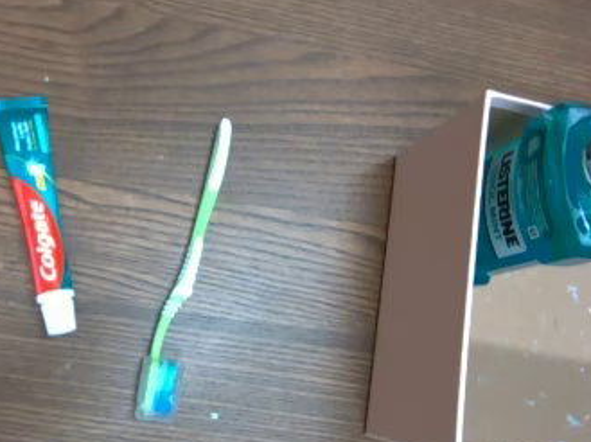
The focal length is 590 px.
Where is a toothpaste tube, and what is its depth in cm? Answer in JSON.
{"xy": [18, 114], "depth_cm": 34.6}
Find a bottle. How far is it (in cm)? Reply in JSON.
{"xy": [582, 166], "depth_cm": 25.6}
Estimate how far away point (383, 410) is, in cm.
34.1
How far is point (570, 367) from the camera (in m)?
0.392
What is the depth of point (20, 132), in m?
0.342
